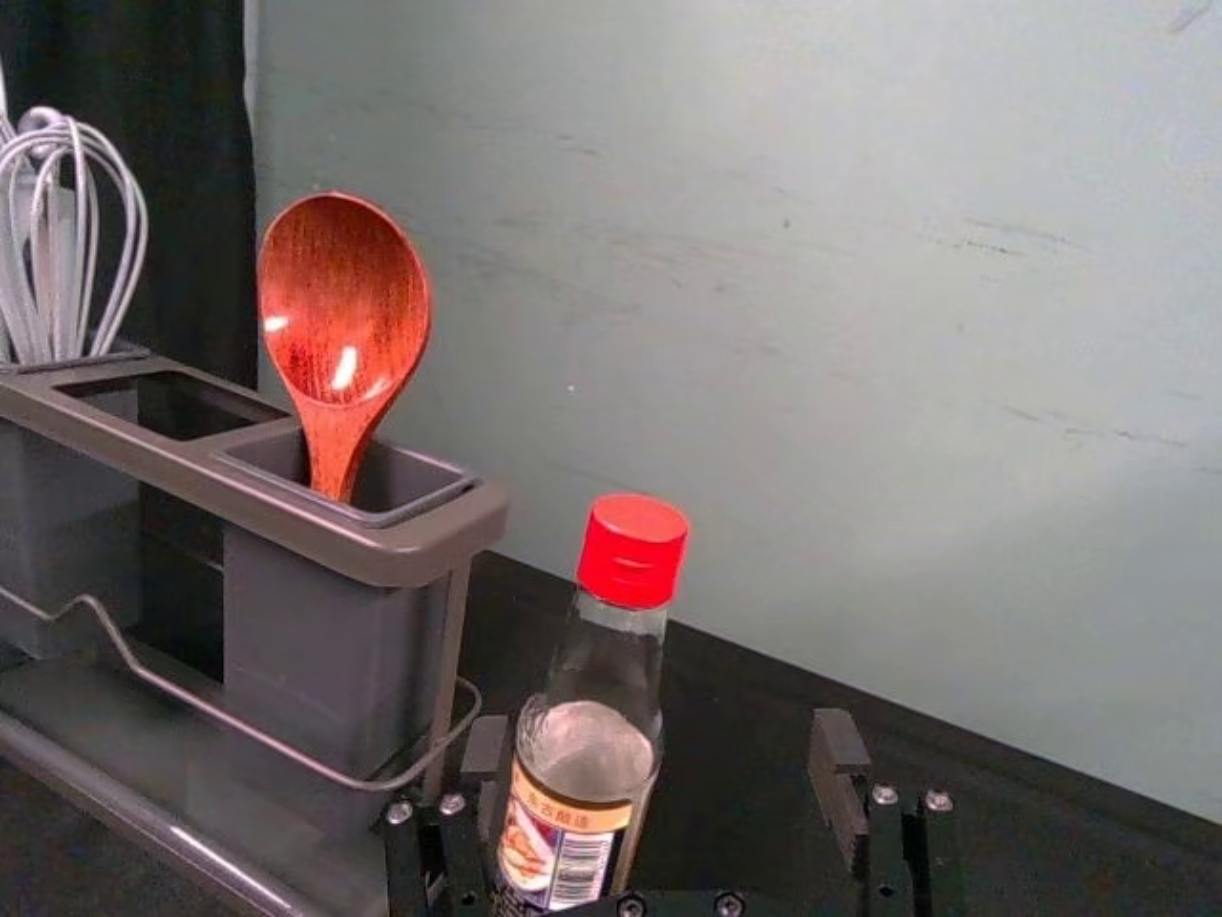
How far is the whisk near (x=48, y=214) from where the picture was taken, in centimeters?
Looks like 26 centimeters.

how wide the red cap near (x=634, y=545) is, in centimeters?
Just about 3 centimeters.

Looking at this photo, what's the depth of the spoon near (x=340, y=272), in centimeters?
Roughly 24 centimeters.

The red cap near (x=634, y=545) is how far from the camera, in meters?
About 0.20 meters from the camera.

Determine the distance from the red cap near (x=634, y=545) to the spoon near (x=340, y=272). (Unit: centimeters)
Close to 13 centimeters.

